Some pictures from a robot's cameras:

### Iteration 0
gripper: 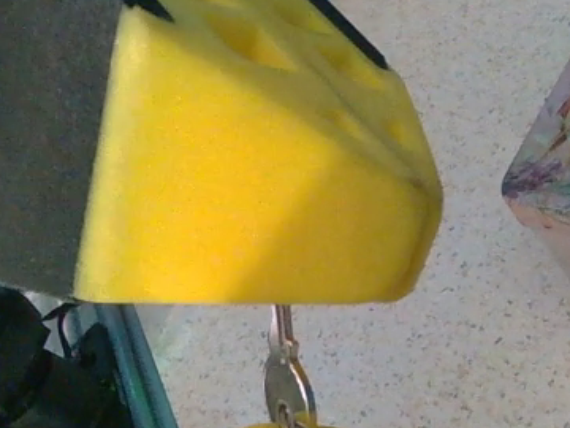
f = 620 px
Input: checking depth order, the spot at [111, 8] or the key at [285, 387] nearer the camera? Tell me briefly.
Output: Closer: the spot at [111, 8]

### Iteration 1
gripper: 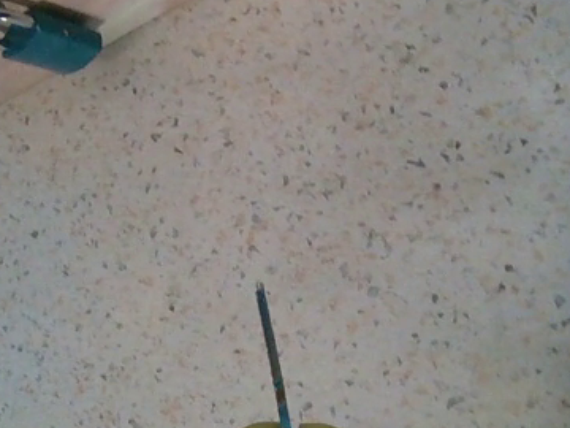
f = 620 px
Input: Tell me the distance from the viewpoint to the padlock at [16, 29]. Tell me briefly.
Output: 20.0 centimetres.

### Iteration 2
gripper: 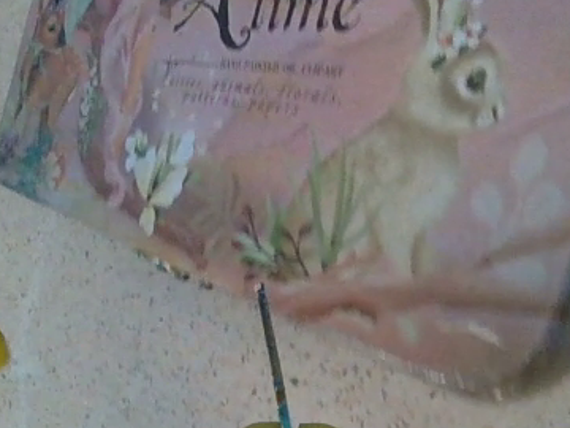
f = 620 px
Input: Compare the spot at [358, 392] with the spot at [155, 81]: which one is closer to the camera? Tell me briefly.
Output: The spot at [155, 81] is closer.
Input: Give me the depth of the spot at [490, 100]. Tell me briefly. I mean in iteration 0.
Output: 41.7 centimetres, roughly.
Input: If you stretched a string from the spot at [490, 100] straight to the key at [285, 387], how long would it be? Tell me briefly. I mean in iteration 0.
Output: It's about 37.0 centimetres.

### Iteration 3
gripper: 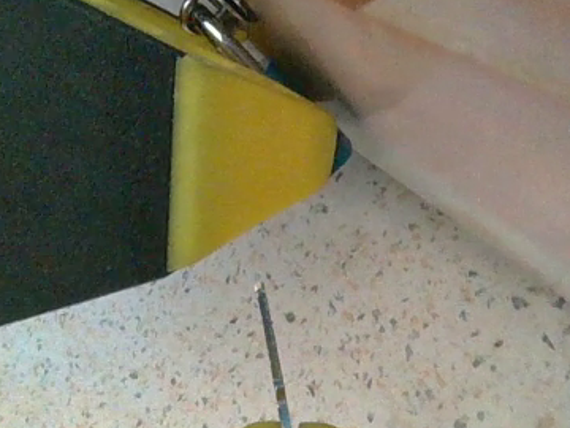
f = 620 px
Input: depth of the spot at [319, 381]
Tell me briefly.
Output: That's 18.5 centimetres.
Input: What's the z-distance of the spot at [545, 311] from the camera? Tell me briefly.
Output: The camera is 15.5 centimetres from the spot at [545, 311].
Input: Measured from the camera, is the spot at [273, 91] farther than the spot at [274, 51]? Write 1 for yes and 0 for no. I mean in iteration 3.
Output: 0
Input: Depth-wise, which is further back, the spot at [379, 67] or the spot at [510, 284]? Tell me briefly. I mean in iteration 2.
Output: That's the spot at [379, 67].

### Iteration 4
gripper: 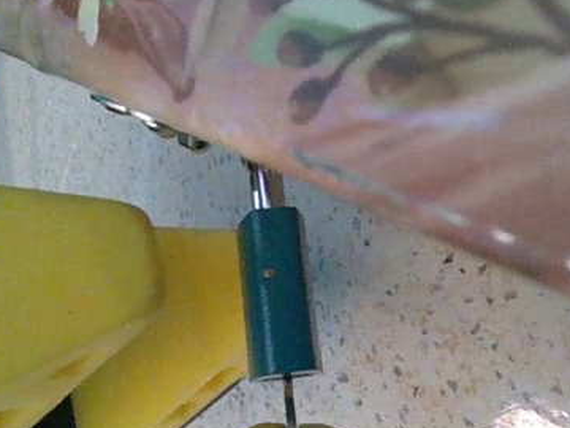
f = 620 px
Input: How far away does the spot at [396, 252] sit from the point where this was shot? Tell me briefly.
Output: The depth is 15.1 centimetres.
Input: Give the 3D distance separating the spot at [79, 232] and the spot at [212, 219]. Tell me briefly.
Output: ~14.9 centimetres
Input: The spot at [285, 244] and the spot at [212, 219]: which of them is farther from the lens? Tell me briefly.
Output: The spot at [212, 219] is further away.
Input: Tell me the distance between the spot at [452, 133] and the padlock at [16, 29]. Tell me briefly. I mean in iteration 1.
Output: Roughly 14.1 centimetres.
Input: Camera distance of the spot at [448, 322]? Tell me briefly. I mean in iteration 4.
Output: Roughly 13.9 centimetres from the viewpoint.

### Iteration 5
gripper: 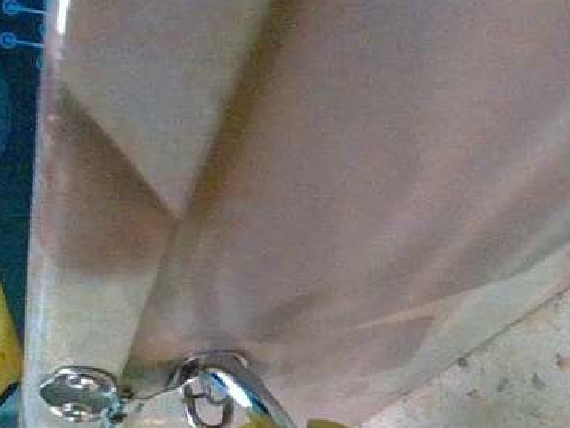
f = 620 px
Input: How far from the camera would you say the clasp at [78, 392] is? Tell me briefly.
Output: 9.2 centimetres.
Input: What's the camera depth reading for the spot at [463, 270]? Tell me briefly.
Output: About 8.9 centimetres.
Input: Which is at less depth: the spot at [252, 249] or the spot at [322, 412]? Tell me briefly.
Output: The spot at [252, 249], I think.
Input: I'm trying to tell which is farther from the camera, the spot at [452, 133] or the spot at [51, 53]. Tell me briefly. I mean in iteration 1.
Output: It's the spot at [51, 53].
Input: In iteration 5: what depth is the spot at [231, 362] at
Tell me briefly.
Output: Depth: 9.2 centimetres.
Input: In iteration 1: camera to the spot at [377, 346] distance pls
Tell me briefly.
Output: It's 17.6 centimetres away.
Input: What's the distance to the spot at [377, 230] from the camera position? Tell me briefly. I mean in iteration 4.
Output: 15.7 centimetres or so.
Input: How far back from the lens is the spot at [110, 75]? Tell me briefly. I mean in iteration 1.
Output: Roughly 23.7 centimetres from the viewpoint.
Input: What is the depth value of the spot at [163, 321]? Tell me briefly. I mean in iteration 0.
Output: Maybe 52.1 centimetres.
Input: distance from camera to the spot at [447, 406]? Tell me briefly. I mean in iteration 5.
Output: 13.3 centimetres.
